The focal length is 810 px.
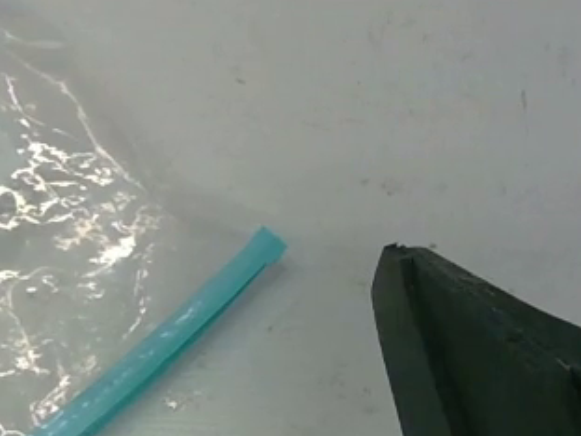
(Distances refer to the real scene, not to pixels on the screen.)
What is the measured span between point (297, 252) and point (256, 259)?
3.9 centimetres

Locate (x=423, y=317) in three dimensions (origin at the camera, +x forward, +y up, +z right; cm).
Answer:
(13.0, -1.5, 2.0)

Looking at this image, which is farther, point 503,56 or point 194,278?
point 503,56

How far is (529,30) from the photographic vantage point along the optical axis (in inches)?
18.41

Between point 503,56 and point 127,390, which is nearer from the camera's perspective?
point 127,390

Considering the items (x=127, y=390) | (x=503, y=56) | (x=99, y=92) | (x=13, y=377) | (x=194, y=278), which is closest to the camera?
(x=127, y=390)

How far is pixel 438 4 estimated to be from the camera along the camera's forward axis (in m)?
0.468

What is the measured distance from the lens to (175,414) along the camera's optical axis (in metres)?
0.376

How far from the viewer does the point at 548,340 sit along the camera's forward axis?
103 mm

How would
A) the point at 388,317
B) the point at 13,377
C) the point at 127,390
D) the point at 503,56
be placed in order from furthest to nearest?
the point at 503,56, the point at 13,377, the point at 127,390, the point at 388,317

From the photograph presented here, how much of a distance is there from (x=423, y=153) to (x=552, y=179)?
0.066m

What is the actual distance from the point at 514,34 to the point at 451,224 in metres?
0.122

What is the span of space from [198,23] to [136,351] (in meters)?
0.195

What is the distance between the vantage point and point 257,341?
0.392 m

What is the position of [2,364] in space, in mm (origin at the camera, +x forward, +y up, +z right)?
(374, -70, -137)

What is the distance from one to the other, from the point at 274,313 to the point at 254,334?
14 mm

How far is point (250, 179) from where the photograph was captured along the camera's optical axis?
0.420 metres

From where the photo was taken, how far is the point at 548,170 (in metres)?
0.439

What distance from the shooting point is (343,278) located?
407 millimetres

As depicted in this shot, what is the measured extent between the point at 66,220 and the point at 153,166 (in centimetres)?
5.3

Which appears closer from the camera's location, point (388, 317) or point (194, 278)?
point (388, 317)

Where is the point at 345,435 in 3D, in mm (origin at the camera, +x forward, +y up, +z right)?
(383, -98, 23)

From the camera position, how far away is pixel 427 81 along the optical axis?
450mm
